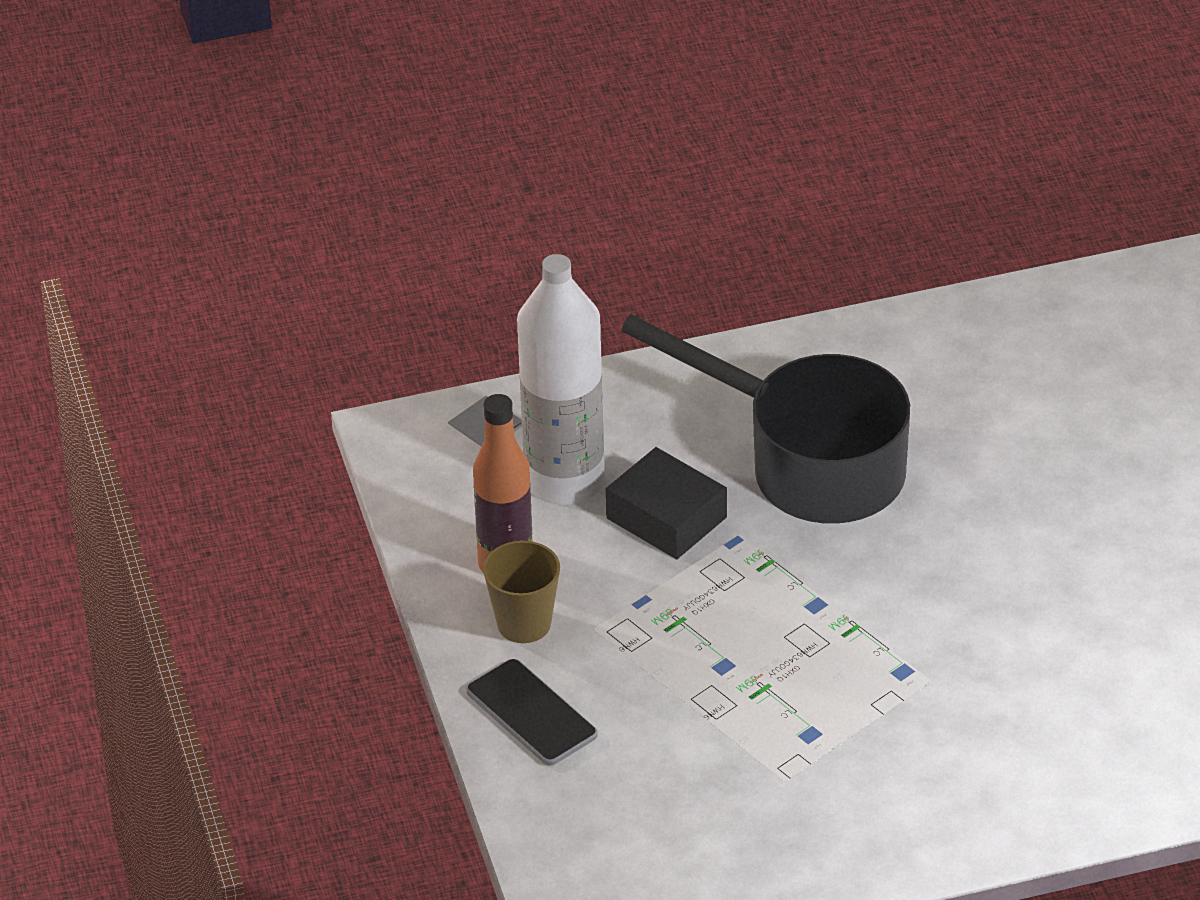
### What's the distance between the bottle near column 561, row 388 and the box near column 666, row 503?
Approx. 0.6 feet.

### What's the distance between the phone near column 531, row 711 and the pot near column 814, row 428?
Approx. 1.7 feet.

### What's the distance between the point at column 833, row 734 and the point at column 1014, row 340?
Approx. 2.1 feet.

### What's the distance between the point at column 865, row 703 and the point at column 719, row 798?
Approx. 0.7 feet.

